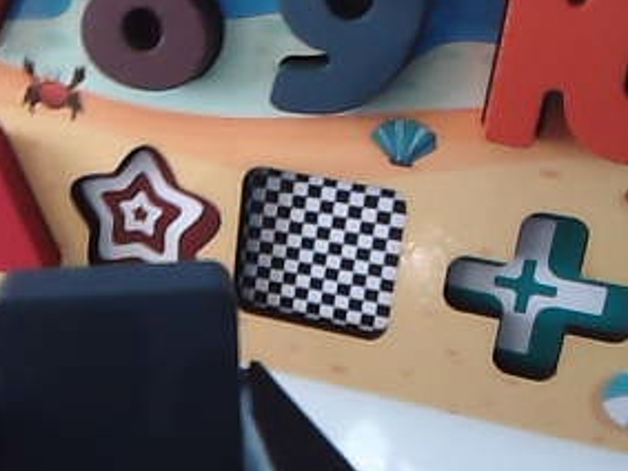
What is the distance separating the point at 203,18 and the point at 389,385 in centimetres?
8.6

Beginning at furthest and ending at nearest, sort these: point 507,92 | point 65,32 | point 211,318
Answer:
1. point 65,32
2. point 507,92
3. point 211,318

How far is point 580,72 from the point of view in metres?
0.180

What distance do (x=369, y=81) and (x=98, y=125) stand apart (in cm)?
6.0

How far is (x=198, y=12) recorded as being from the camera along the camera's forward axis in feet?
0.624

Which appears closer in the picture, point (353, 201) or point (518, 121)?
point (518, 121)

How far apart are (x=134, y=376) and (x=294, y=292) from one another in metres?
0.098

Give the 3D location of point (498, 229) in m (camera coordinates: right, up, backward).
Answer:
(0.035, 0.001, -0.200)

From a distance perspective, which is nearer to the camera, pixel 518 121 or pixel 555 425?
pixel 518 121

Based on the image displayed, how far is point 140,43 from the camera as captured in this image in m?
0.197

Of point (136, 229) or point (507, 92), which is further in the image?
point (136, 229)

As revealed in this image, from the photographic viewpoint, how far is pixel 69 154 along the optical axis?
0.702 feet

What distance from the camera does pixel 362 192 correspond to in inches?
8.10

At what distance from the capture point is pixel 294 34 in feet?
0.618

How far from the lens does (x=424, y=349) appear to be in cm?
21.2

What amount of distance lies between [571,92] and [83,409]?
0.346 feet

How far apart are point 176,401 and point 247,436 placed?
0.011 m

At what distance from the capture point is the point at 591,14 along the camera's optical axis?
177 mm

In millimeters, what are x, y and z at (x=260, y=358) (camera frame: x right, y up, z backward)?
(-12, -27, -222)

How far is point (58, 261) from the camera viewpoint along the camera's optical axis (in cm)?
22.2

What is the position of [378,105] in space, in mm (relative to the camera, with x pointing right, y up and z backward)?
(12, 25, -197)

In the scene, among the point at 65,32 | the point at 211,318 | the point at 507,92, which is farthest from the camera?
the point at 65,32

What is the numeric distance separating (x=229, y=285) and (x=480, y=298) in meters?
0.097
